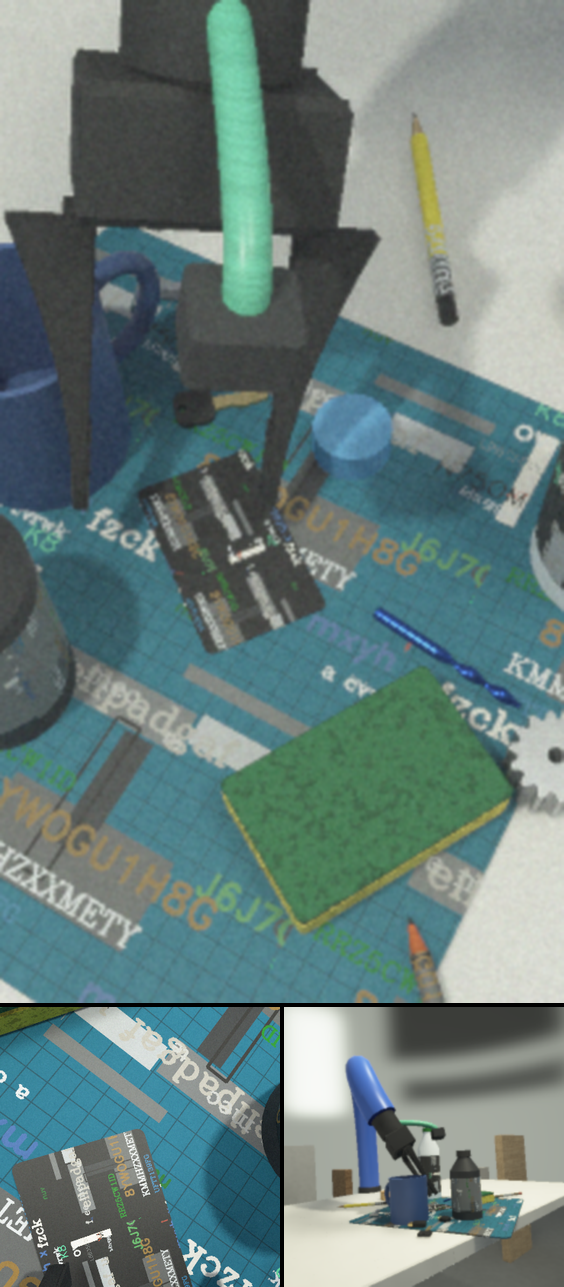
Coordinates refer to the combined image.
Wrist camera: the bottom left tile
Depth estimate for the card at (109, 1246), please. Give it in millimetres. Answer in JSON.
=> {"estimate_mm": 162}
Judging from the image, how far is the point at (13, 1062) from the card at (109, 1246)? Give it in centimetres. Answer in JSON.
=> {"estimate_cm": 8}
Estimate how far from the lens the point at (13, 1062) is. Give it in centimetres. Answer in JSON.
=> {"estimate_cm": 17}
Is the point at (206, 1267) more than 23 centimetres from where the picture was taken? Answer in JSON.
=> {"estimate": false}
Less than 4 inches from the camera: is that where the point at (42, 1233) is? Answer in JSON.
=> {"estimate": false}
